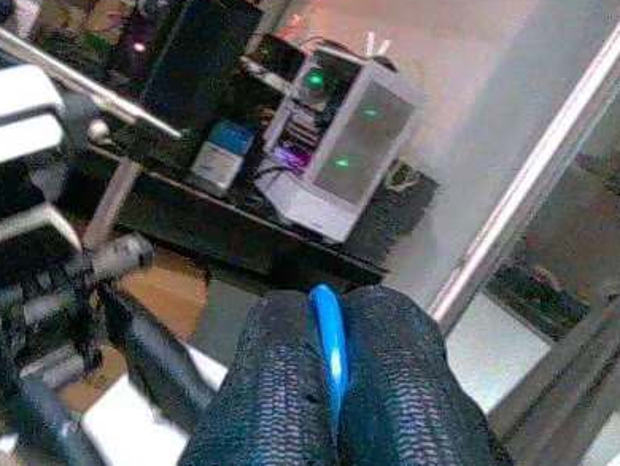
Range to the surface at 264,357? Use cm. ~7.2 cm
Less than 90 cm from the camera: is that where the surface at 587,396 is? no
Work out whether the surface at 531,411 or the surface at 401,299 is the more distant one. the surface at 531,411
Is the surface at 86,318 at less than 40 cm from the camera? yes
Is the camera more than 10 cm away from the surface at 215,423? no
